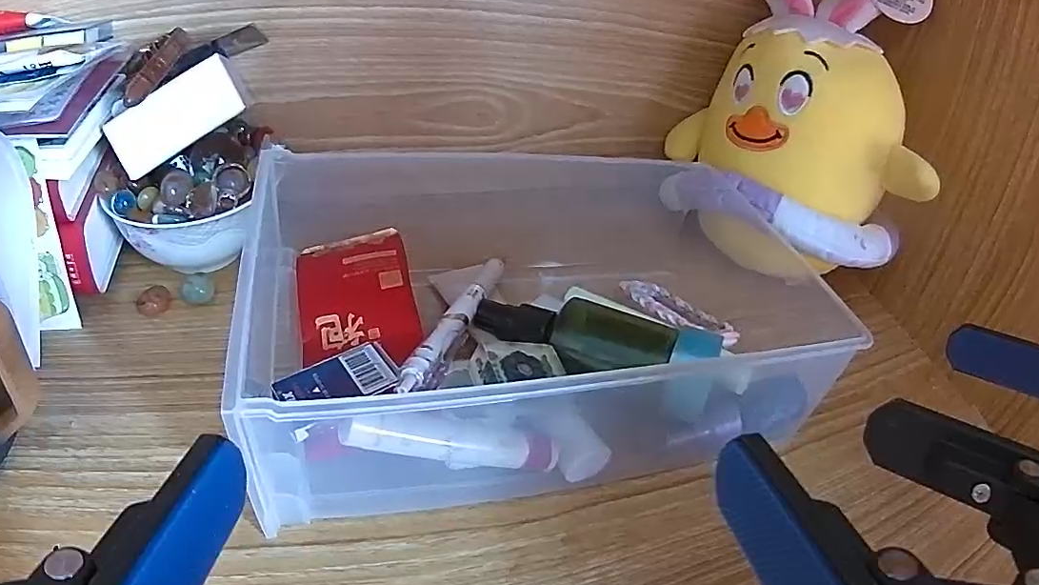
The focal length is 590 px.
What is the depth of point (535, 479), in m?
0.217
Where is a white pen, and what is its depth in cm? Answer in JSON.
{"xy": [454, 328], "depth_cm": 25.0}
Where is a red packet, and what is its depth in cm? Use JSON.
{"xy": [356, 299], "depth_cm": 26.3}
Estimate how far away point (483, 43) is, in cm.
35.7
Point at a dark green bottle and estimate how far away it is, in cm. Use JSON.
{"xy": [611, 334], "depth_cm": 23.8}
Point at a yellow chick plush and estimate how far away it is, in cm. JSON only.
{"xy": [802, 156], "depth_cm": 30.5}
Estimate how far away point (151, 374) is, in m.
0.248
